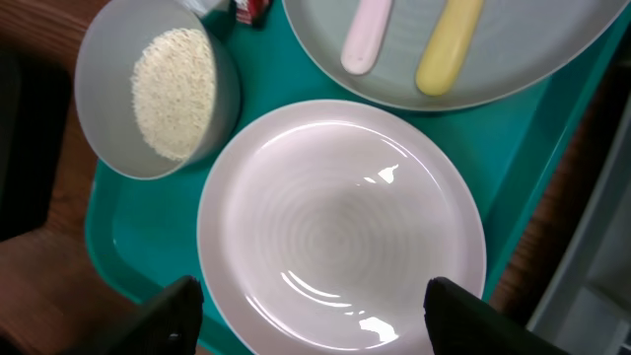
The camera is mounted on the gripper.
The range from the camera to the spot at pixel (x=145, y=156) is 23.8 cm.
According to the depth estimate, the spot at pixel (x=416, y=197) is 19.7 cm from the camera.
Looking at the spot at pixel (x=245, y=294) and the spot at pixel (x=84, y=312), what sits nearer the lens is the spot at pixel (x=245, y=294).
